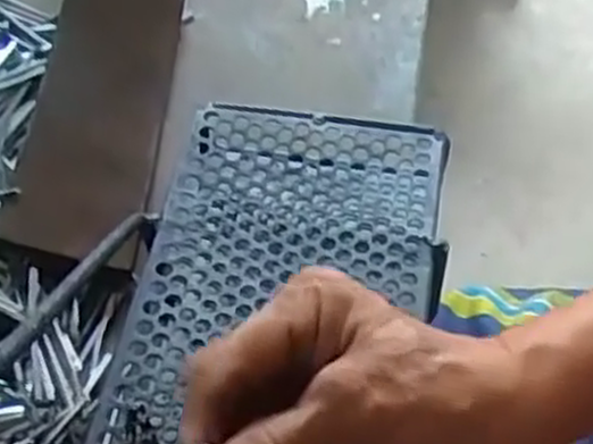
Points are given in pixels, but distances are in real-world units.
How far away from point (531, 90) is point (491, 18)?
0.572ft

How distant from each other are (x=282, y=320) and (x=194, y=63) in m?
0.415

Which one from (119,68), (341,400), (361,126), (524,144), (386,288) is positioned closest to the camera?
(341,400)

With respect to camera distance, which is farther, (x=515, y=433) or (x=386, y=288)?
(x=386, y=288)

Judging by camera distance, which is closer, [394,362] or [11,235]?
[394,362]

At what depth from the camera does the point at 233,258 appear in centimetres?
47.1

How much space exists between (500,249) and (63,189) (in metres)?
0.785

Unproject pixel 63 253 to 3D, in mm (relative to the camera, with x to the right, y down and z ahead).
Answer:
(-138, 19, 540)

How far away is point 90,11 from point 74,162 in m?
0.138

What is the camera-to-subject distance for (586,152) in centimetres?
130.8

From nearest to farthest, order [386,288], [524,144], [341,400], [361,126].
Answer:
[341,400] < [386,288] < [361,126] < [524,144]

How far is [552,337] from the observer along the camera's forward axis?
313 mm

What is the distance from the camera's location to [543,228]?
1.260 m

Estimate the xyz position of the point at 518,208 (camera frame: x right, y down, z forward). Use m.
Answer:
(0.316, -0.020, 1.270)

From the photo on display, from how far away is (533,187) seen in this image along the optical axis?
1279 millimetres

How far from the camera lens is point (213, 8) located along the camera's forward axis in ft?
2.292

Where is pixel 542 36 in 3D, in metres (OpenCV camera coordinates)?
(0.404, -0.304, 1.468)

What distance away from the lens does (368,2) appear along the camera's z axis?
2.310 feet

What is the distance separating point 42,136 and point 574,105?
3.213 feet

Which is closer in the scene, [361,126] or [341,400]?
[341,400]

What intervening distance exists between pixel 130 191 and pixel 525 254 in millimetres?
787

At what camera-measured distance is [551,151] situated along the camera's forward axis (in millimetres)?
1305

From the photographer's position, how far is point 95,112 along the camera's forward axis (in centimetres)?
61.3
